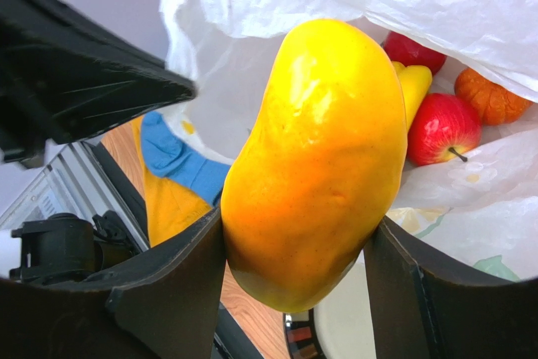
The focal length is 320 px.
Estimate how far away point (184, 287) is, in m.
0.09
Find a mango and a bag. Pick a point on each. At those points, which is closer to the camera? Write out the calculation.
Mango: at (316, 150), depth ≈ 9.3 cm
Bag: at (502, 225), depth ≈ 21.3 cm
Comparison: 9.3 < 21.3
Closer to the camera: mango
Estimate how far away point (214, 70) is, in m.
0.23
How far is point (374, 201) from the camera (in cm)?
10.8
